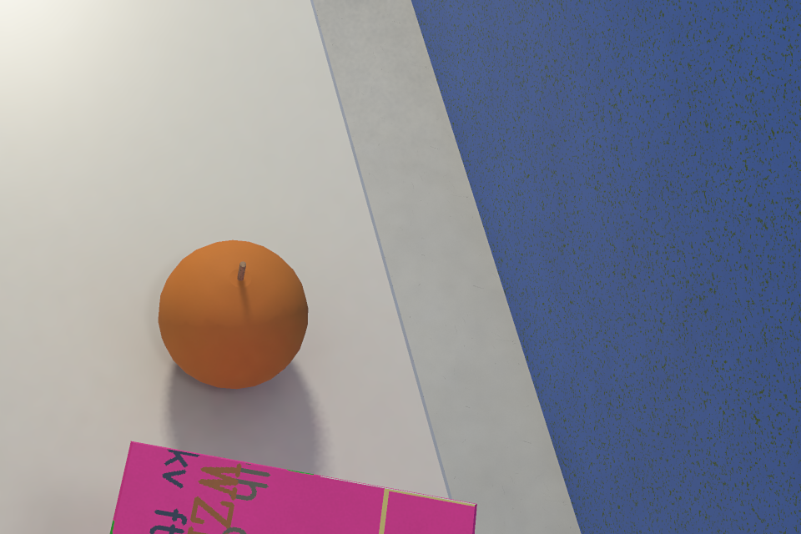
I need to know which is nearer the camera, the point at (228, 327) or the point at (55, 99). Format: JSON
Answer: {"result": "point at (228, 327)"}
In this picture, how far from the camera is the point at (650, 490) (cm)? Format: JSON
Answer: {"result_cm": 119.9}
Estimate the real-world distance between the point at (118, 426) and the point at (108, 263). (in cm) Format: JSON
Answer: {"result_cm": 7.7}
Camera-to-point at (108, 263) range (cm)? Format: JSON
Answer: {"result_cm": 68.0}
